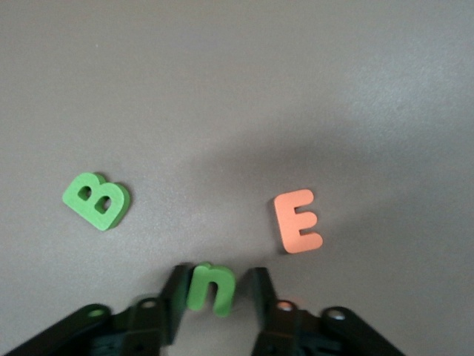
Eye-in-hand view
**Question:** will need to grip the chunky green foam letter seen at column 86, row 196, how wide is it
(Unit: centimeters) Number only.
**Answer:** 2.3

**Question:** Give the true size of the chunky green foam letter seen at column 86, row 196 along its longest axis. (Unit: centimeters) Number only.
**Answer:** 3.3

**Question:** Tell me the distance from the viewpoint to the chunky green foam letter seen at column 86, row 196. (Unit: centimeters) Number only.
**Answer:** 16.0

